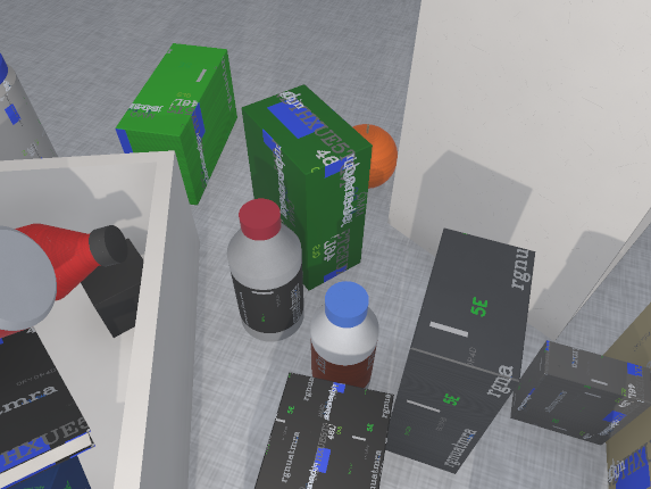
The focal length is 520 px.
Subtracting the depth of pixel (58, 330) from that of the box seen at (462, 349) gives -19 centimetres.
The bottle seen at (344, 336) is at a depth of 36 centimetres.
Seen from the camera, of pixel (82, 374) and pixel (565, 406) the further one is pixel (82, 374).
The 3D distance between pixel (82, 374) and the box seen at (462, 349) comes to 33 centimetres.
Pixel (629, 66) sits 29 centimetres from the camera.
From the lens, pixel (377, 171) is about 55 centimetres away.
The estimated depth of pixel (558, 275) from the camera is 42 centimetres.
